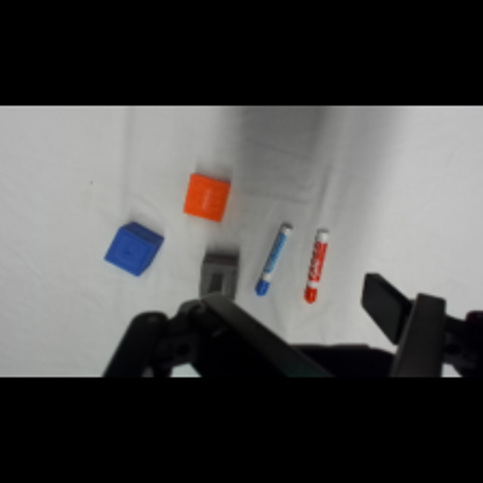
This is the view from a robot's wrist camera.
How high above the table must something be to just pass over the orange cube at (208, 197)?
Its top is 4.9cm up.
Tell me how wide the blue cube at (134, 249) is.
5.9cm wide.
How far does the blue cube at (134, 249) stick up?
I'd say 5.0cm.
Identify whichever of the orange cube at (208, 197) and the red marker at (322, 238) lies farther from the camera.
The more distant is the red marker.
